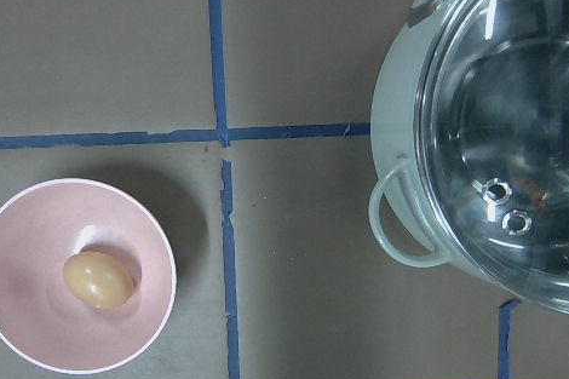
Q1. hey which is further back, the bowl at (58,218) or the pot
A1. It would be the bowl.

Q2. More than 2.3 centimeters wide: is that true of the egg?
A2. Yes

